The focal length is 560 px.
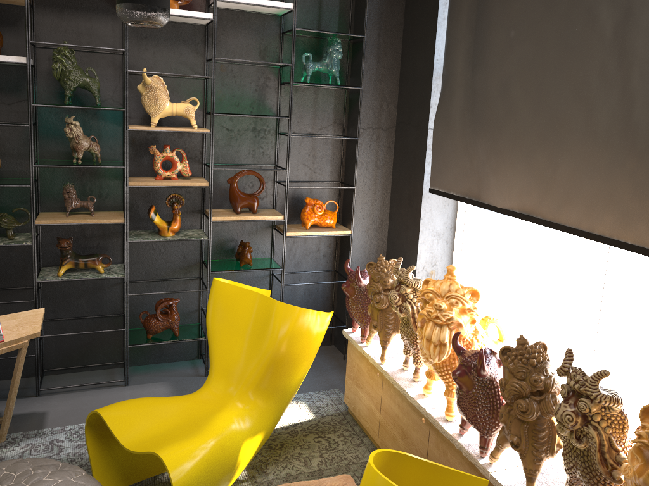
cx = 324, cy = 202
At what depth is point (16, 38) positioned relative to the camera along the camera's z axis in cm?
323

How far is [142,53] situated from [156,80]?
26cm

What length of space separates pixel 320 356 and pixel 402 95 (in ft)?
6.48

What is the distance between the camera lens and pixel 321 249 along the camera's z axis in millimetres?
4153

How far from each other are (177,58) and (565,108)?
232cm

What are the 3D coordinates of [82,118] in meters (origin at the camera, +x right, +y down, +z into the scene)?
(-1.48, -0.51, 3.42)

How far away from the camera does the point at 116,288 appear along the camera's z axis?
12.0 feet

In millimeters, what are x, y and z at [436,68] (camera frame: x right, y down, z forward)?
(706, -846, 3539)

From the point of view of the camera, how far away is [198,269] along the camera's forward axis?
384 cm

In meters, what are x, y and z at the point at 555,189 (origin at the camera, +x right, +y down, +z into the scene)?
(1.06, -0.06, 2.58)

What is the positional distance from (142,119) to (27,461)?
80.1 inches

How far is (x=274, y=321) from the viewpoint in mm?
2602

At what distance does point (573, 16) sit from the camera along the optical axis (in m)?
2.48

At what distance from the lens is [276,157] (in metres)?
3.90

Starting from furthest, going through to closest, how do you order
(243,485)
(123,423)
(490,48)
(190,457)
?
(490,48) > (243,485) > (123,423) > (190,457)

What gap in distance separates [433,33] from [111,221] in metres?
2.29

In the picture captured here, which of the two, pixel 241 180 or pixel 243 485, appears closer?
pixel 243 485

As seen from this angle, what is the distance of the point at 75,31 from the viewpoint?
131 inches

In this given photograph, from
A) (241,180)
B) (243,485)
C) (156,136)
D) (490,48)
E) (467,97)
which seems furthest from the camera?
(241,180)

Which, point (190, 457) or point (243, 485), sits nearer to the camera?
point (190, 457)

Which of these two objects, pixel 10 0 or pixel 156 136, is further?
pixel 156 136

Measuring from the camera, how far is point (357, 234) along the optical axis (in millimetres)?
4034

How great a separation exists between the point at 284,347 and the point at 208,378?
492 mm
